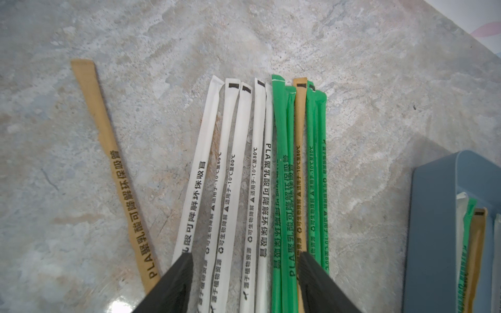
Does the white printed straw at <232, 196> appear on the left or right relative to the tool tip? left
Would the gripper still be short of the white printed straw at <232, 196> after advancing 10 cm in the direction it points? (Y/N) N
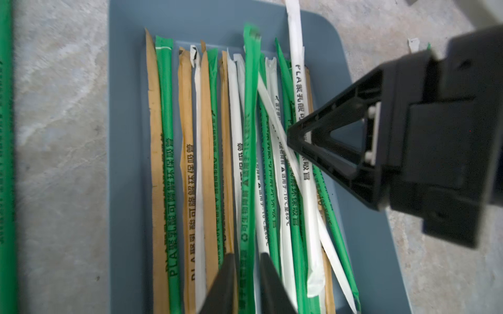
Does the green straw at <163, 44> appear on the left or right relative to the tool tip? left
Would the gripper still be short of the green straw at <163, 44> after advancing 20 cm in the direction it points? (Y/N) N
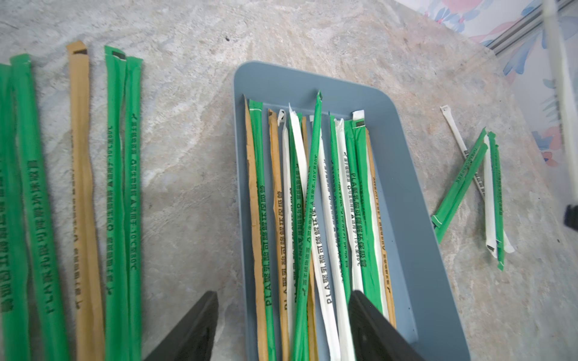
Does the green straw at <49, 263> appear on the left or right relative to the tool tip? left
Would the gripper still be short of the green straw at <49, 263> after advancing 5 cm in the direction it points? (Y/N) N
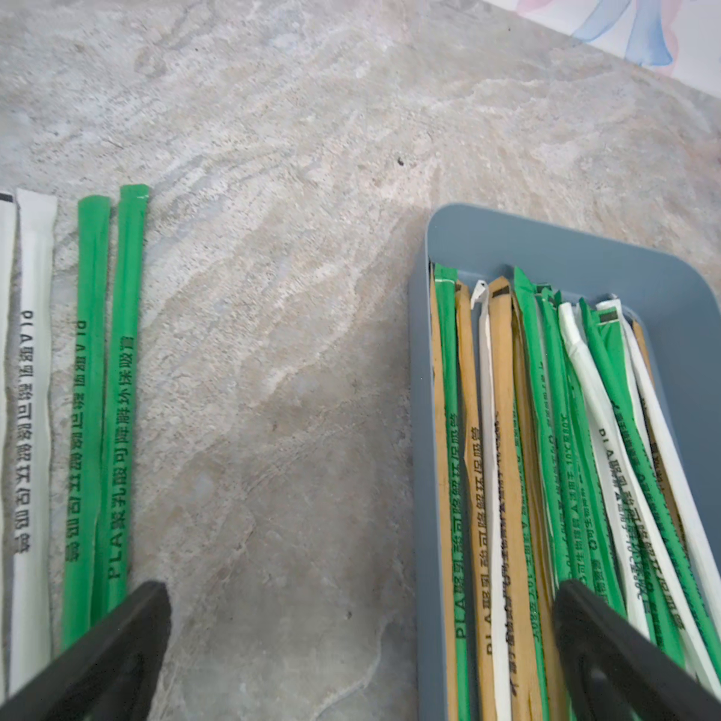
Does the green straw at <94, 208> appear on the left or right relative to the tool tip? left
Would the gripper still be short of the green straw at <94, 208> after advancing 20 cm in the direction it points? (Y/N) N
